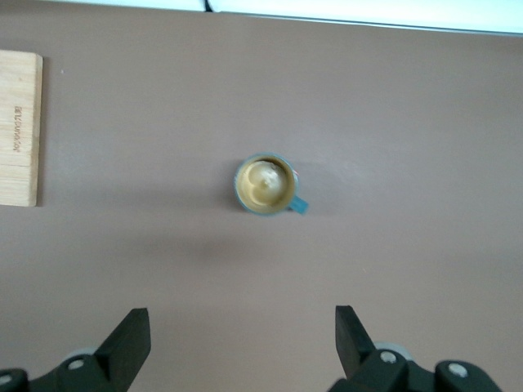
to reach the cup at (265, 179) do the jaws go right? Yes
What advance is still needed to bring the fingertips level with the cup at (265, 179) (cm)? 34.9 centimeters
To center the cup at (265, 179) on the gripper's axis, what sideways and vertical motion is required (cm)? 1.8 centimeters to the right, 4.8 centimeters up
